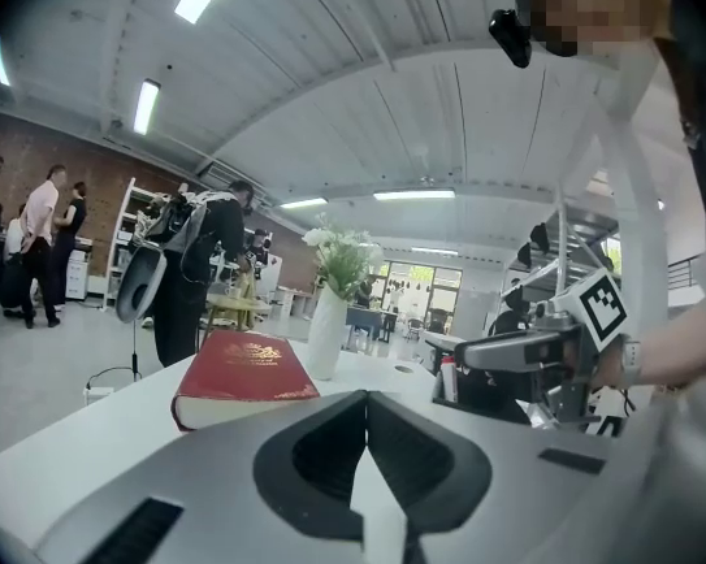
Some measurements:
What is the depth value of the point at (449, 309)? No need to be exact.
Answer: 423cm
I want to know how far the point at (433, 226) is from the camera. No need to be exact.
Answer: 421cm
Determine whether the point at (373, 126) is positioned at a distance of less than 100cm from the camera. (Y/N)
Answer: N
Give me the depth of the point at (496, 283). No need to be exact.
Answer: 410cm
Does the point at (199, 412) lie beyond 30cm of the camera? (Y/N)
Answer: N
